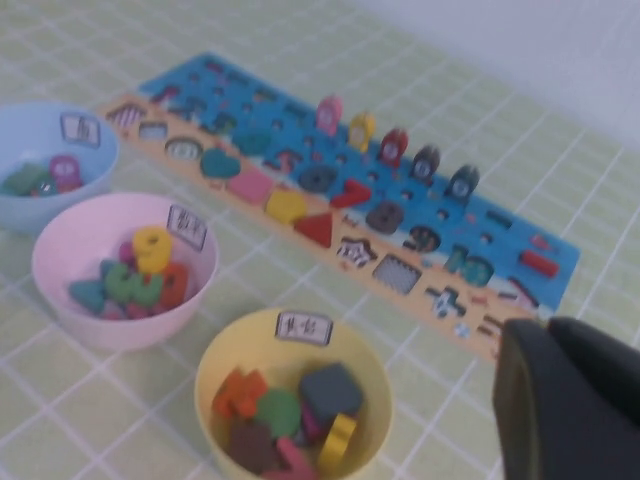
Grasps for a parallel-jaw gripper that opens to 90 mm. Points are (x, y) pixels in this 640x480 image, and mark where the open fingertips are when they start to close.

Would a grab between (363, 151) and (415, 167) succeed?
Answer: No

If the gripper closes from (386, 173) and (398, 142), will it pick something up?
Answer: Yes

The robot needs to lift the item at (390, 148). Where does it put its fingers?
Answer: [[372, 148], [408, 163]]

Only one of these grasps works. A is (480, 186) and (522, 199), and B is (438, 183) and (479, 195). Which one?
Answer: B

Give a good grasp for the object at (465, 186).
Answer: [[435, 184], [481, 203]]

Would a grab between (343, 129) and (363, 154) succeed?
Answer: Yes

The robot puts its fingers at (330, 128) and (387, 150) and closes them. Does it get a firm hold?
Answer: No

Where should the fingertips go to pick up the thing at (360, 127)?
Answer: [[346, 131], [372, 148]]

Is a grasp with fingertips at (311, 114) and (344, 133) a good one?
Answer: Yes

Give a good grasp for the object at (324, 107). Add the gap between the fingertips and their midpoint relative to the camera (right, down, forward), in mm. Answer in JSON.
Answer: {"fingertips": [[306, 117], [348, 127]], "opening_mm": 47, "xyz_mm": [16, -135, 656]}

